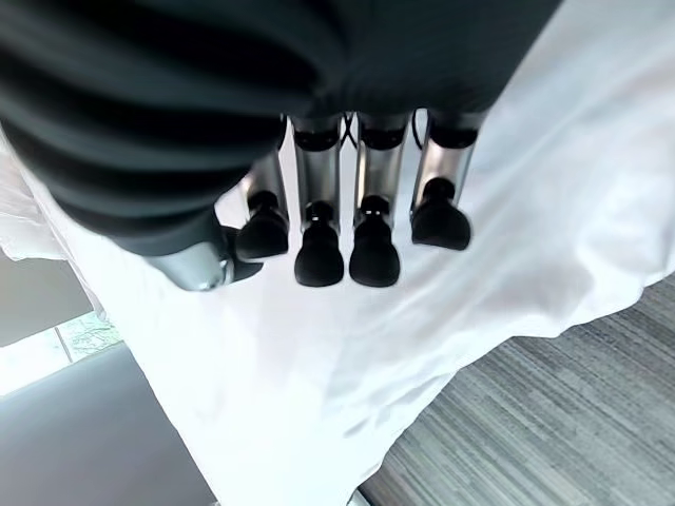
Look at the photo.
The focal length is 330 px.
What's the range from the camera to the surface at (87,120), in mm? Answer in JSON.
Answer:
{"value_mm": 51}
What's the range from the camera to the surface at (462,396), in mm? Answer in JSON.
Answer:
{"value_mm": 897}
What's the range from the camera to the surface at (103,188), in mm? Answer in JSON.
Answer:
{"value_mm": 61}
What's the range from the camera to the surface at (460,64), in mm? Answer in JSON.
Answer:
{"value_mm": 68}
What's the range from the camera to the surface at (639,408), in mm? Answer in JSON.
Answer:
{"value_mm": 633}
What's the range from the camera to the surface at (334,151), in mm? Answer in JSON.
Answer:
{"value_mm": 110}
